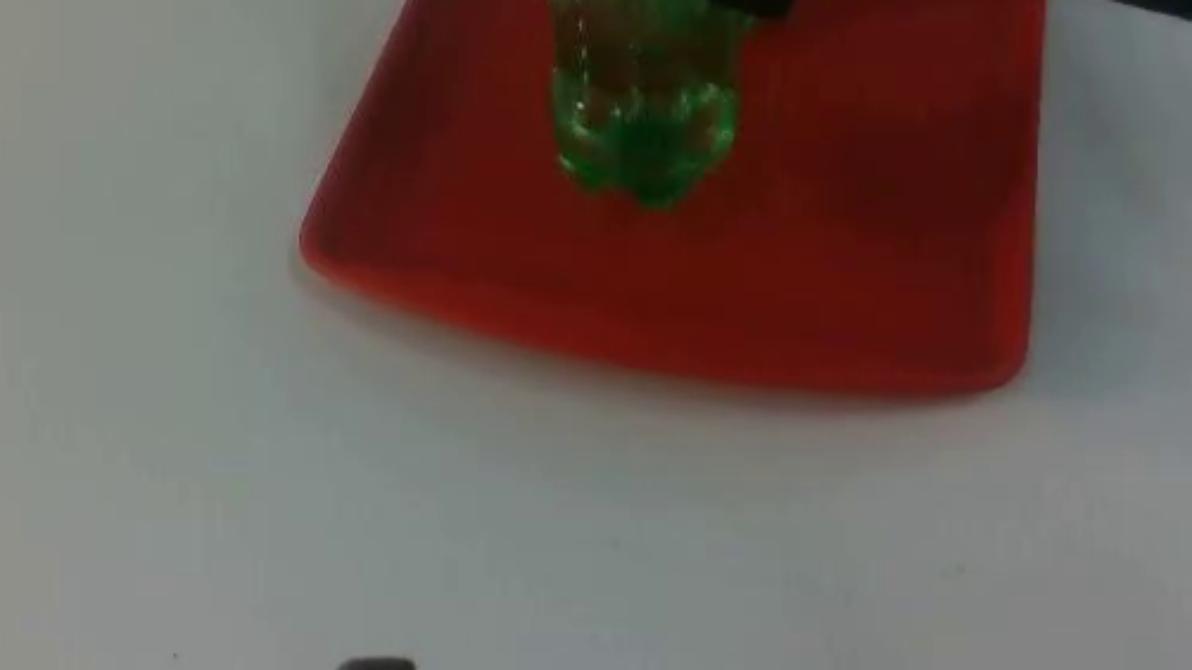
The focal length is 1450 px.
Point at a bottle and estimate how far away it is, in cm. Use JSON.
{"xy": [647, 51], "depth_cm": 44.6}
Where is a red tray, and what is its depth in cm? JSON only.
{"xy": [853, 257], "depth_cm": 52.6}
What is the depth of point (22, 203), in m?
0.564
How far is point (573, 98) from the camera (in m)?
0.483
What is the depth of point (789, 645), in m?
0.432
